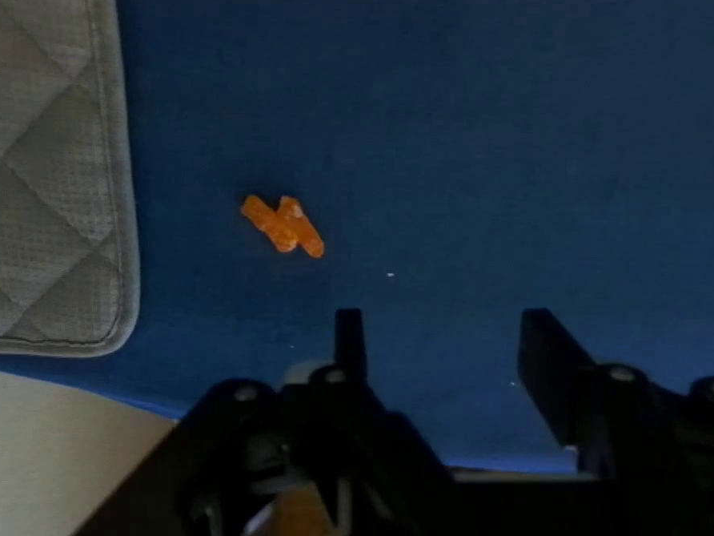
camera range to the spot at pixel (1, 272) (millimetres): 274
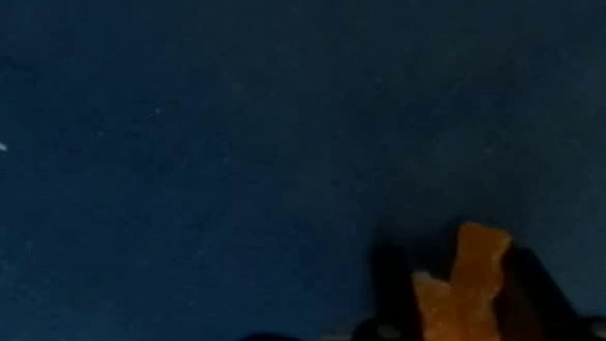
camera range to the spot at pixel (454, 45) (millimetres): 159
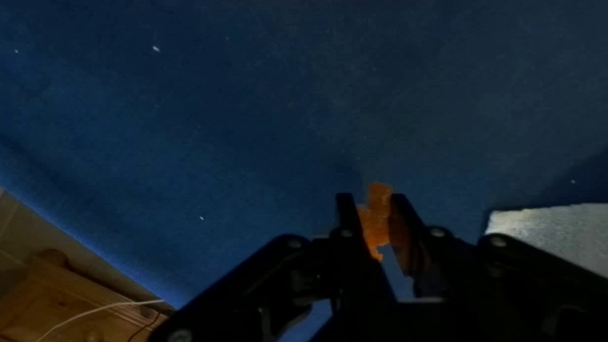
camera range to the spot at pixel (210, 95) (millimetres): 178
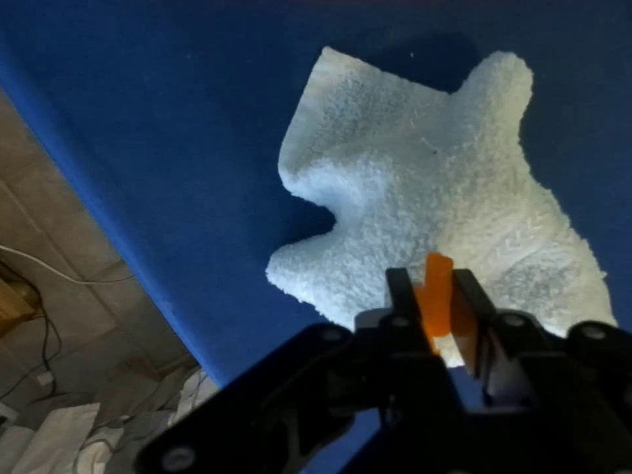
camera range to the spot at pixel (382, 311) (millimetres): 143
